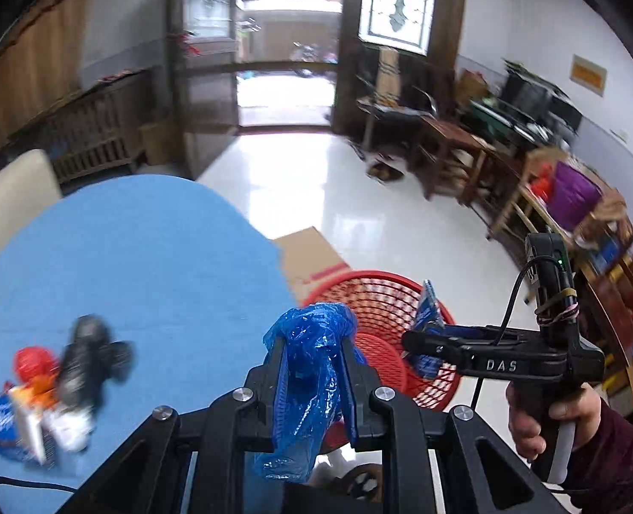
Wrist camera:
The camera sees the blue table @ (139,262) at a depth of 0.32 m.
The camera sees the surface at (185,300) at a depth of 0.28 m.
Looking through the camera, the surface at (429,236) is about 1.36 m away.
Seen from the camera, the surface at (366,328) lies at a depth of 0.43 m.
